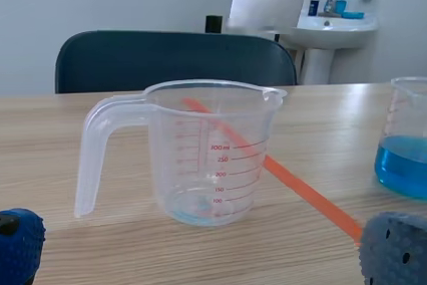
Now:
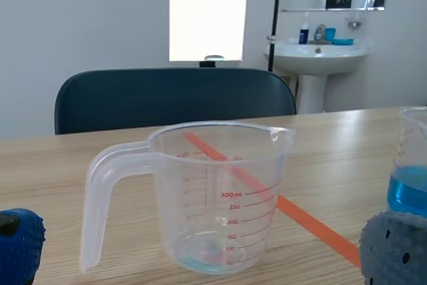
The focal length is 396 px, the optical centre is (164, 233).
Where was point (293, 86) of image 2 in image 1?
[299, 59]
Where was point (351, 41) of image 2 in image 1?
[361, 15]
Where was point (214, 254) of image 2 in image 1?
[203, 208]
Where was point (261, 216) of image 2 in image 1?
[248, 171]
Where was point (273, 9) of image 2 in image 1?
out of view
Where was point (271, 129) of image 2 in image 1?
[263, 89]
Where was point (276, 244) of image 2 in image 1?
[263, 203]
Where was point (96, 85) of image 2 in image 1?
[98, 45]
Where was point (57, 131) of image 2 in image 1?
[57, 91]
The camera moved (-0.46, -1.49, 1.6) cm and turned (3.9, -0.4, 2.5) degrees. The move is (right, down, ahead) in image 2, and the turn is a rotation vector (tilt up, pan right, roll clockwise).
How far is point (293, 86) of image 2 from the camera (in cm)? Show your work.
Match in image 1: (299, 59)
Lens distortion: small
With the camera's turn undone = (299, 59) rotated by (-3.9, 0.4, -2.5) degrees = (291, 84)
Parallax in x = 291 - 293 = -2 px, too small to triangulate
Depth ≈ 236.0 cm
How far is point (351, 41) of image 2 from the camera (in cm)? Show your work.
Match in image 1: (361, 15)
Lens distortion: small
With the camera's turn undone = (361, 15) rotated by (-3.9, 0.4, -2.5) degrees = (349, 40)
Parallax in x = 349 - 351 = -2 px, too small to triangulate
Depth ≈ 213.6 cm
